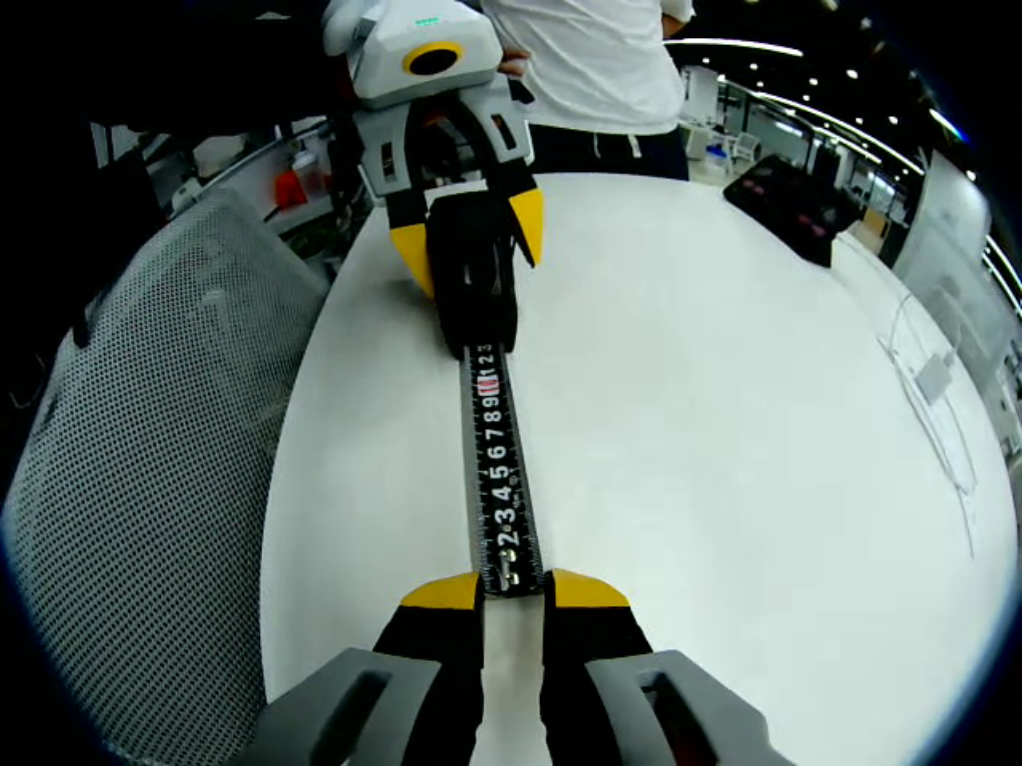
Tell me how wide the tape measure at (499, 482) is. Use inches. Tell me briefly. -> Somewhere near 1 inch.
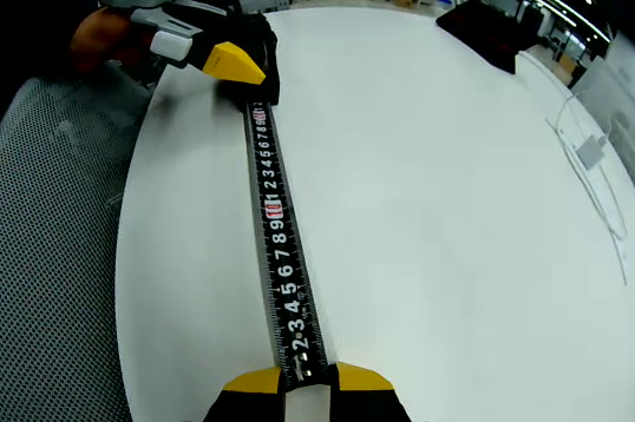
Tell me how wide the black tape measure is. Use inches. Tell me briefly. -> Somewhere near 1 inch.
